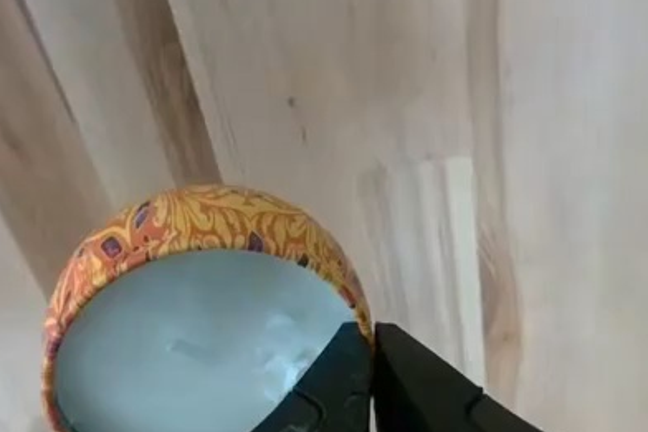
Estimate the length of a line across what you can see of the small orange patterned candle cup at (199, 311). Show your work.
Actual size ≈ 6.2 cm
Edge pixels: (52, 424), (316, 223)
Apparent size = √((316 − 52)² + (424 − 223)²) = 332 px
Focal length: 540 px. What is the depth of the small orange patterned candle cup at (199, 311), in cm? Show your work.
Distance = focal length × actual size ÷ apparent size = 540 × 6.2 ÷ 332 = 10.1 cm
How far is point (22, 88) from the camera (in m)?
0.178
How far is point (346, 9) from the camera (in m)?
0.162
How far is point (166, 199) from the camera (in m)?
0.097
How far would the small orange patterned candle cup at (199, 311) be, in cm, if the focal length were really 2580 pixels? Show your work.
Distance = focal length × actual size ÷ apparent size = 2580 × 6.2 ÷ 332 = 48.2 cm
